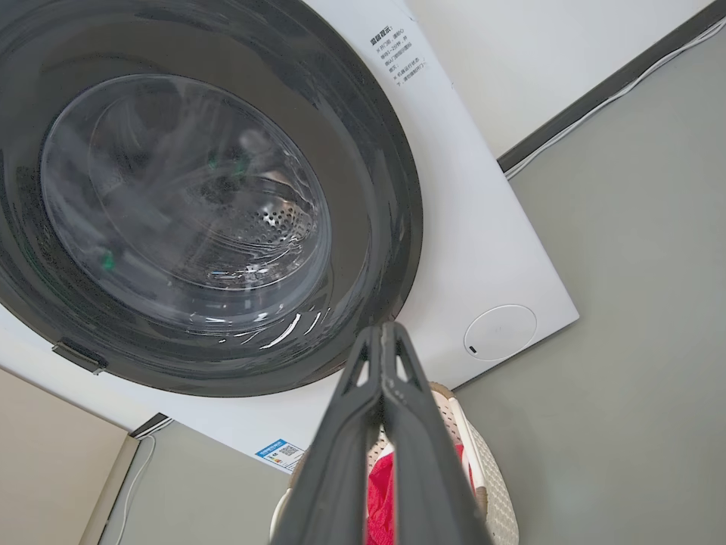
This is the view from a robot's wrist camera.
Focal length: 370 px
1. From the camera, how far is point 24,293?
Approximately 40.7 centimetres.
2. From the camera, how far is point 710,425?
Approximately 37.5 centimetres.
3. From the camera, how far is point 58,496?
Approximately 105.2 centimetres.
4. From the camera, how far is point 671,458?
Approximately 38.0 centimetres.
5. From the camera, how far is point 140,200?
Approximately 41.4 centimetres.
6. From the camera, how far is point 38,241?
Approximately 39.0 centimetres.
